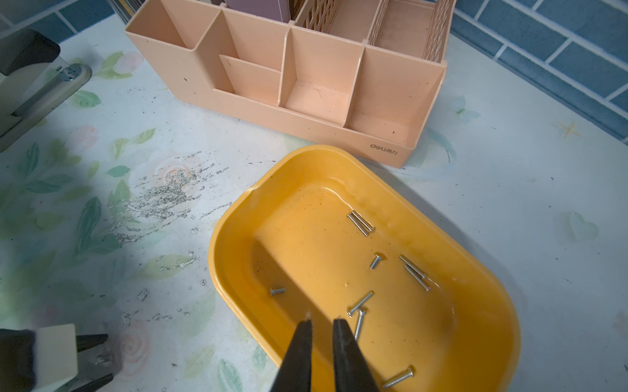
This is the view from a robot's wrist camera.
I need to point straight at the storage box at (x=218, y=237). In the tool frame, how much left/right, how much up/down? Left 89 millimeters, then down 25 millimeters
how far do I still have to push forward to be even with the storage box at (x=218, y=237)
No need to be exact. 99 millimeters
